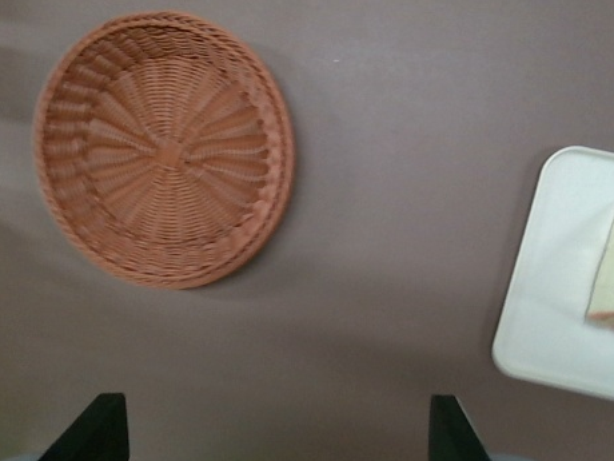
the basket @ 163,148 width estimate ... 11.6 inches
the basket @ 163,148 camera range ... 23.4 inches
the tray @ 557,352 depth estimate ... 23.1 inches
